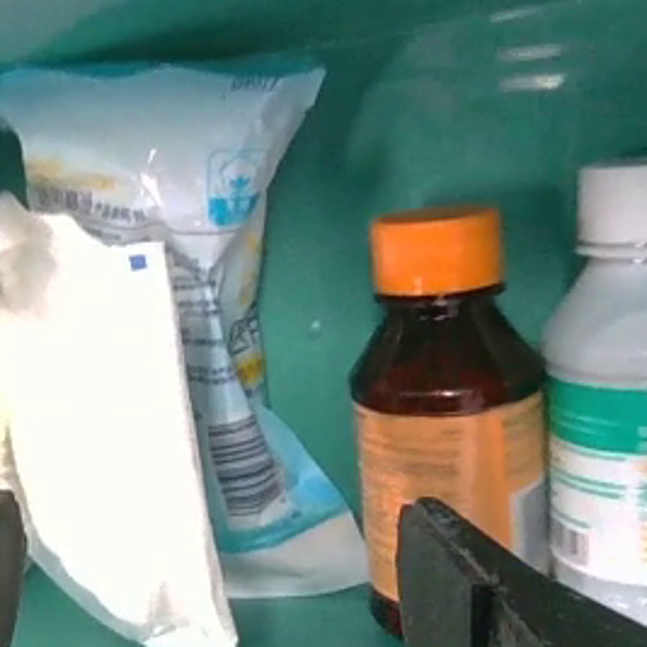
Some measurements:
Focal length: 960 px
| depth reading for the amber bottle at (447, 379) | 0.207 metres |
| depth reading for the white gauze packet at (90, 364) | 0.203 metres |
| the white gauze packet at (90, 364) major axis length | 0.096 metres |
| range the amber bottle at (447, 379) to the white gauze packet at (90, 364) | 0.077 metres |
